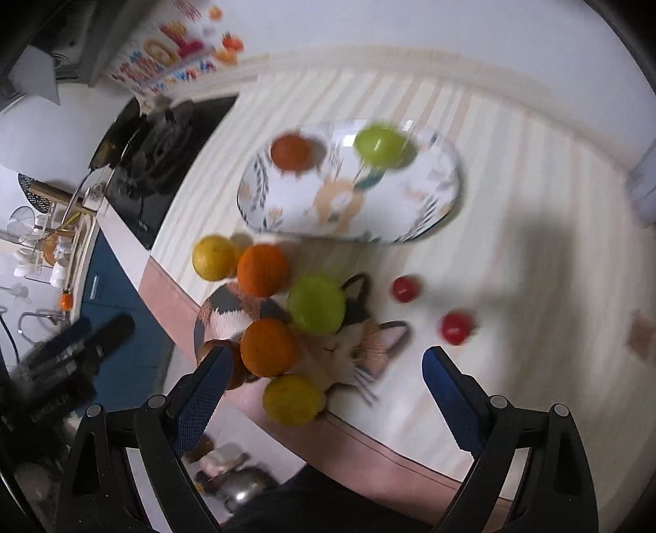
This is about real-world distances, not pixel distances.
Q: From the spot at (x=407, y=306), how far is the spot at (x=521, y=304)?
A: 124 mm
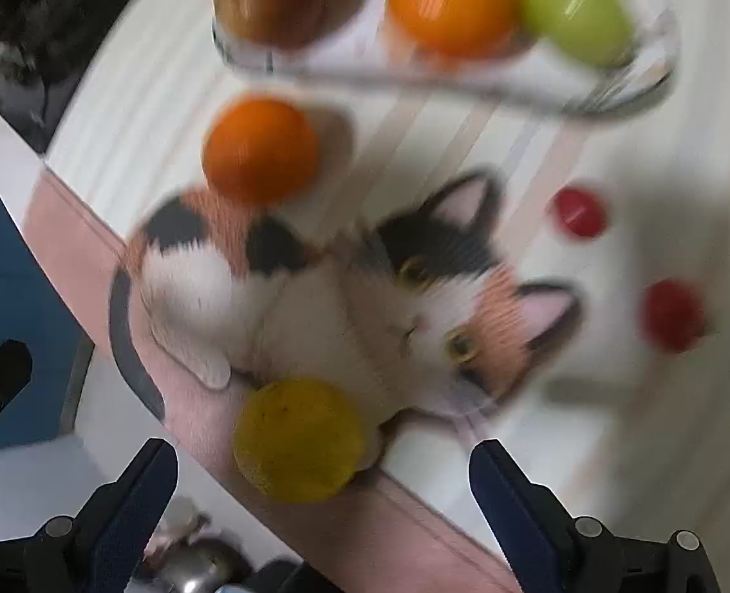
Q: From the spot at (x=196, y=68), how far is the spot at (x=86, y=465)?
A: 1767 mm
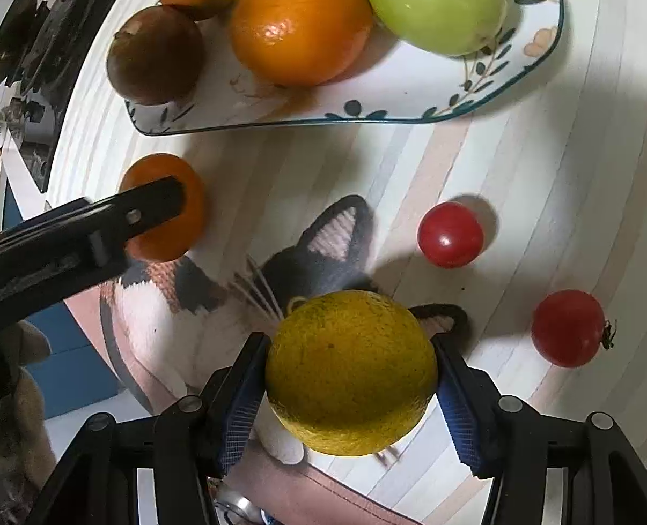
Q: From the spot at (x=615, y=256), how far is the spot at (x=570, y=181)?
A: 40 mm
